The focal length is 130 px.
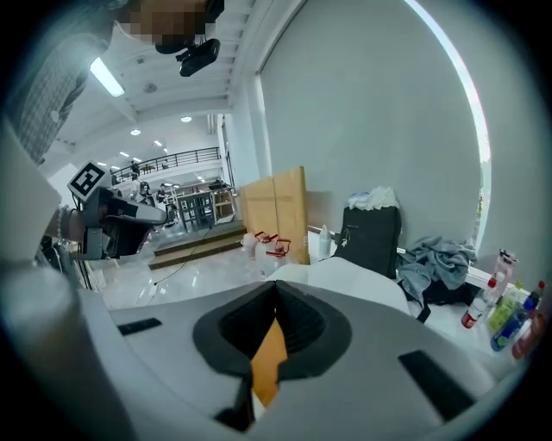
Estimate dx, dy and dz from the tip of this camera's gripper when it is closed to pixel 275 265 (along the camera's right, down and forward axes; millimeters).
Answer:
(14, 246, 703)

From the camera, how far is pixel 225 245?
2063 millimetres

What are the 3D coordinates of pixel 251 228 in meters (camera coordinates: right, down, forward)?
(-0.394, 0.163, 2.203)

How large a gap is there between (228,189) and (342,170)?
2433mm

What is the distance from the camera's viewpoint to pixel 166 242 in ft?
7.110

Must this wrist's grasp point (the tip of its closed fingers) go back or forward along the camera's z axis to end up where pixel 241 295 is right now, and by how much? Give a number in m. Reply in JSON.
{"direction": "back", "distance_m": 0.024}

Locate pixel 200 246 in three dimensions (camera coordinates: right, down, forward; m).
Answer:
(-1.284, 0.481, 2.067)

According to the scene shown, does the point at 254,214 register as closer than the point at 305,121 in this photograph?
No

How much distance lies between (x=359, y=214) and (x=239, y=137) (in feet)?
7.335

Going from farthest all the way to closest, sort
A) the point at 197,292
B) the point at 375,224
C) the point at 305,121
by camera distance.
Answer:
the point at 197,292
the point at 305,121
the point at 375,224

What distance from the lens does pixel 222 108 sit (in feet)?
6.670

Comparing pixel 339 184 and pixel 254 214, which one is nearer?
pixel 339 184

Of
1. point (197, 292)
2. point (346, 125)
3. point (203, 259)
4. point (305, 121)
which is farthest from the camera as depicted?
point (203, 259)

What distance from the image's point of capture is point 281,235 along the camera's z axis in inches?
47.35

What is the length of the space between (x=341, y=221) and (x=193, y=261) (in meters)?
2.044

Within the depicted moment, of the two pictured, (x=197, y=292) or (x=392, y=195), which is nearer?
(x=392, y=195)

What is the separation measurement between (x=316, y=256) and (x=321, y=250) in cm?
6.2

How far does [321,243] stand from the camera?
83.8 centimetres

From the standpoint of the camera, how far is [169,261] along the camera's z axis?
166.9 cm

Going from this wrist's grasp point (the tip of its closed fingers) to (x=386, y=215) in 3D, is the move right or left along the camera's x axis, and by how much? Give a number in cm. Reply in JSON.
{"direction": "right", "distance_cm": 54.0}

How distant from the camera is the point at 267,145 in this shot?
1505 mm

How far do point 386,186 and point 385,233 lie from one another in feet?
0.818

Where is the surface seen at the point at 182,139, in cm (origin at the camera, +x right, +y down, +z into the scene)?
(-484.7, -423.2, 538.8)

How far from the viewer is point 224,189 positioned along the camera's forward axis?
2598 mm

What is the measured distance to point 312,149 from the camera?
0.933 m

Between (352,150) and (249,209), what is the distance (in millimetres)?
1714

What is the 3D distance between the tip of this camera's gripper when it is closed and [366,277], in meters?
0.514
